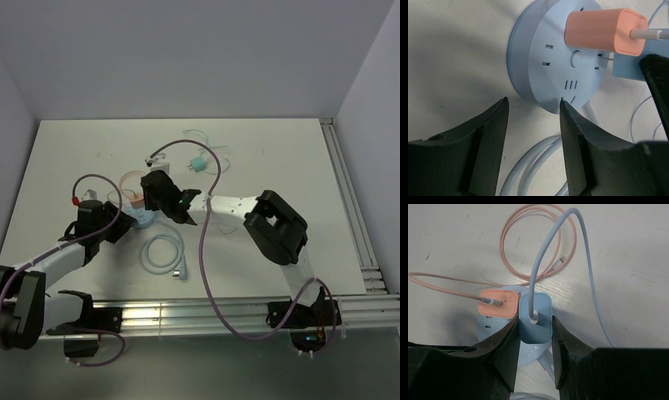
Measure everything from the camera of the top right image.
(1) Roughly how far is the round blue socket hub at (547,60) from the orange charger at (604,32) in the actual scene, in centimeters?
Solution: Approximately 4.5 centimeters.
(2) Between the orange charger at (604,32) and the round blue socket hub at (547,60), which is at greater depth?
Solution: I'd go with the round blue socket hub.
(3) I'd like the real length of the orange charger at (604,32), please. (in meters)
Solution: 0.046 meters end to end.
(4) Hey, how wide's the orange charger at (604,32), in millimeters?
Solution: 26 millimeters or so.
